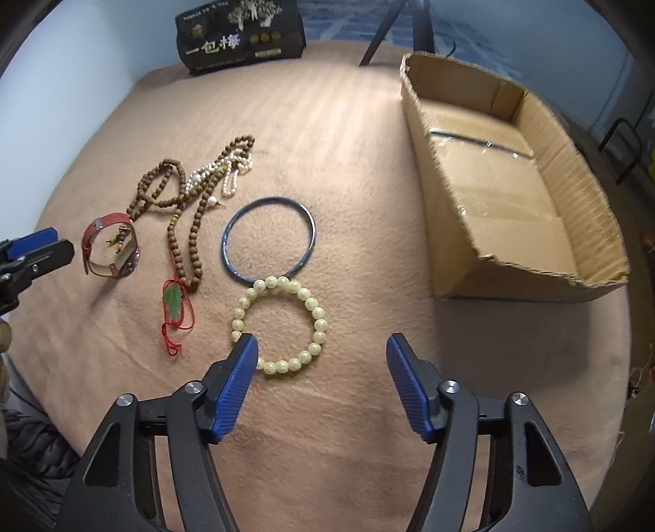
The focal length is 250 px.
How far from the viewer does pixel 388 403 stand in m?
0.130

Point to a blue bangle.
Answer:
(270, 199)

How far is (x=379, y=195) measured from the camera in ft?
0.599

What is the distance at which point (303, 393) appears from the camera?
13.6cm

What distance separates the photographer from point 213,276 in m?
0.169

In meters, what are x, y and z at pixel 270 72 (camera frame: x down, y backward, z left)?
(-0.312, -0.298, 0.081)

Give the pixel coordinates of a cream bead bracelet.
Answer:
[318,324]

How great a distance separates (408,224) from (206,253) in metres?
0.151

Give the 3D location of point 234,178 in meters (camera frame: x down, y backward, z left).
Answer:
(-0.081, -0.200, 0.076)

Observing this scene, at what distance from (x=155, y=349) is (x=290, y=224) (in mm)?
139

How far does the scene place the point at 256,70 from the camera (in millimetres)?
308

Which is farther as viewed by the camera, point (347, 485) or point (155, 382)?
point (155, 382)

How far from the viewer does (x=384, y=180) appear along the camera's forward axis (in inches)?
7.43

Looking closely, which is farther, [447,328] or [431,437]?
[447,328]

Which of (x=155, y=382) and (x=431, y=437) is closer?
(x=431, y=437)

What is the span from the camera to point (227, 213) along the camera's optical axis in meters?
0.188

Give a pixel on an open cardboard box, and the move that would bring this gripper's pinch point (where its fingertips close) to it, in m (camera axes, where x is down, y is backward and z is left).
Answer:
[512, 197], offset (-0.103, -0.040, -0.167)

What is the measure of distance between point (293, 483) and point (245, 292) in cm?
13.0

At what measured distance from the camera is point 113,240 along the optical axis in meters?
0.192

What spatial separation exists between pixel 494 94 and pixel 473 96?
0.030m
